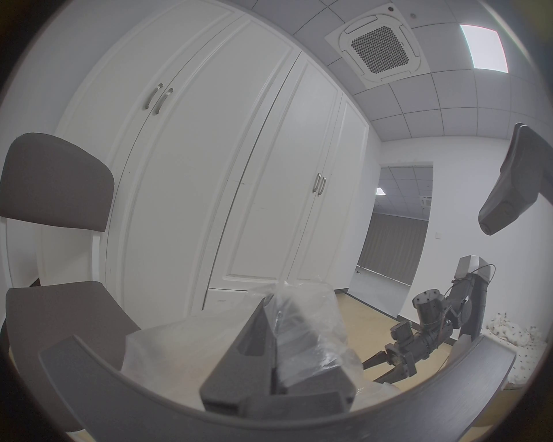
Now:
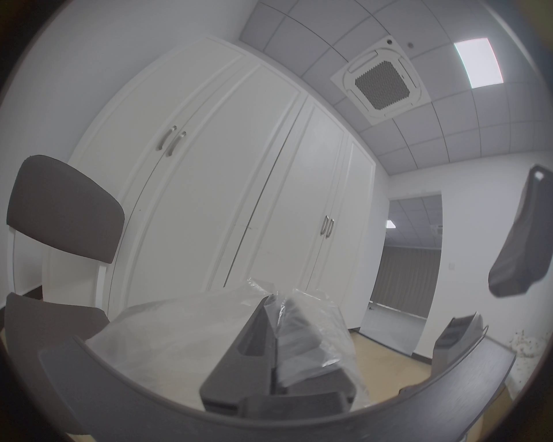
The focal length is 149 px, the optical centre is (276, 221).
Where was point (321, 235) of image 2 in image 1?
[313, 192]
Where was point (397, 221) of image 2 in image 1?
[387, 188]
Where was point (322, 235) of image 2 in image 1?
[314, 192]
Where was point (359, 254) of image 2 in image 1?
[350, 214]
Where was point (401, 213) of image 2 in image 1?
[392, 181]
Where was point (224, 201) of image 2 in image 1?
[216, 156]
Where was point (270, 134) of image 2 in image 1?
[261, 89]
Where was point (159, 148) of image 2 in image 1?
[145, 108]
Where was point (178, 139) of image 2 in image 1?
[164, 97]
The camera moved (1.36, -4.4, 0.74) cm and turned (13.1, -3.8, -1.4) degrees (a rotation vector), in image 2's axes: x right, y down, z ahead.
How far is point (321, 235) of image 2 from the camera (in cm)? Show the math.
In image 1: (313, 192)
Lens distortion: small
Corrected for the turn = (313, 192) rotated by (-13.1, 3.8, 1.4) degrees = (323, 227)
Shift in y = 227 − 235 = -8 px, too small to triangulate
Depth by eye ≈ 75.0 cm
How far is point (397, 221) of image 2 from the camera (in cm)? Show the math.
In image 1: (387, 188)
Lens distortion: too large to triangulate
Depth by eye ≈ 378.6 cm
